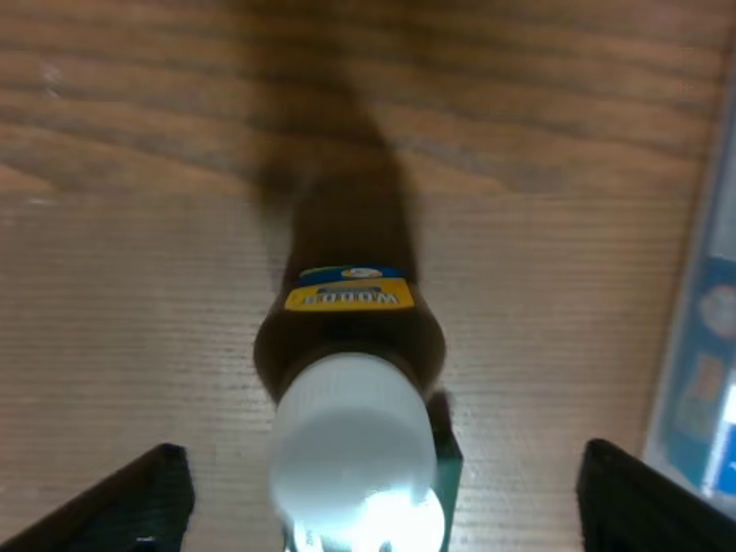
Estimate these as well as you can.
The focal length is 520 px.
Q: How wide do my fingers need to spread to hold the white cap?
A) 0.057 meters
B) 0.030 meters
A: B)
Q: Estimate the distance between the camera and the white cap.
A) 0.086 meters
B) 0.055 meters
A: A)
